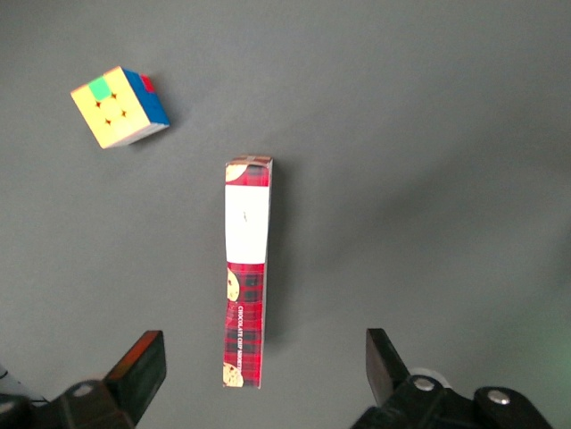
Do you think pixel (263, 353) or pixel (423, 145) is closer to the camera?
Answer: Pixel (423, 145).
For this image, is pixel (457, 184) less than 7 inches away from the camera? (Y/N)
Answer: N.
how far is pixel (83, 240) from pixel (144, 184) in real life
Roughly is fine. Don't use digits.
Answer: Four inches.
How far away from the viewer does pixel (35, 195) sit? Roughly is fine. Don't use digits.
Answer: Sixteen inches.
